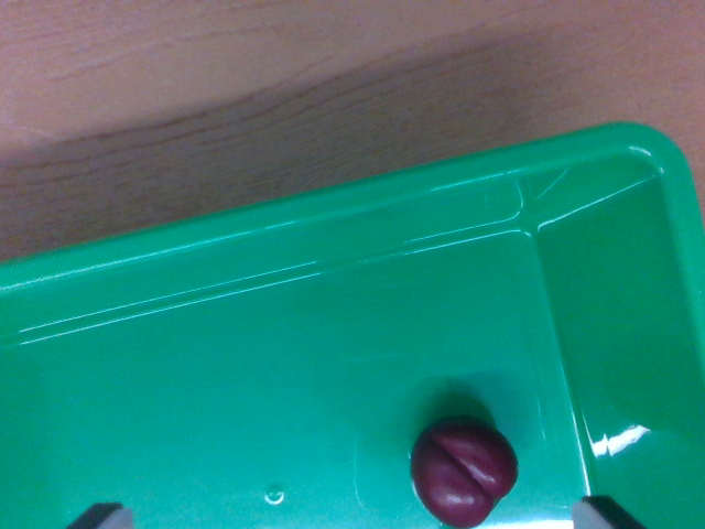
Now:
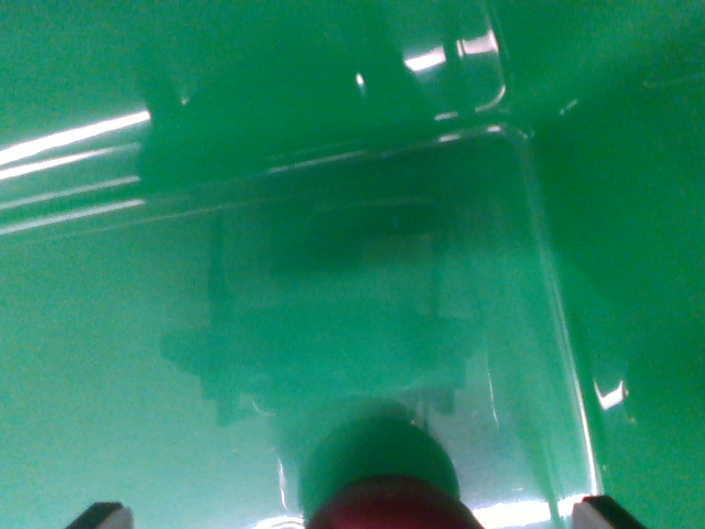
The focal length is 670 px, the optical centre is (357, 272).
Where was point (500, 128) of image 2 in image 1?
[518, 230]
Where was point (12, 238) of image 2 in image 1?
[261, 291]
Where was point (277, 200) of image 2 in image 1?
[396, 269]
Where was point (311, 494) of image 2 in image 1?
[415, 430]
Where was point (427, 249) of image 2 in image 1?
[478, 296]
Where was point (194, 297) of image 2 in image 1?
[352, 322]
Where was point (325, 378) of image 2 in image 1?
[422, 366]
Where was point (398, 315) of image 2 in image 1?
[462, 332]
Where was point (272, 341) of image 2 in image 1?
[393, 345]
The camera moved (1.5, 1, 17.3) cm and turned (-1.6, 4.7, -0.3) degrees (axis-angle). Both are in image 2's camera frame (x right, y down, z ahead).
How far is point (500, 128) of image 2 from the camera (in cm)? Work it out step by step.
In image 1: (518, 230)
Lens distortion: small
Corrected for the turn = (518, 230) rotated by (1.6, -4.7, 0.3) degrees = (461, 213)
Disparity in y = 213 - 128 = 85 px
Pixels from centre = 213 - 272 = -59 px
Depth = (focal length * move down - pixels from centre * move ahead) / disparity = (670 * 1 - (-59) * 17.3) / 85 = (670 - (-1020.7)) / 85 = 1690.7 / 85 = 19.9 cm
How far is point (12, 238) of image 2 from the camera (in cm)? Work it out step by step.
In image 1: (261, 291)
Lens distortion: small
Corrected for the turn = (261, 291) rotated by (1.6, -4.7, 0.3) degrees = (204, 272)
Disparity in x = 204 - 12 = 192 px
Pixels from centre = 204 - 357 = -153 px
Depth = (focal length * move right - pixels from centre * move ahead) / disparity = (670 * 1.5 - (-153) * 17.3) / 192 = (1005 - (-2646.9)) / 192 = 3651.9 / 192 = 19.0 cm
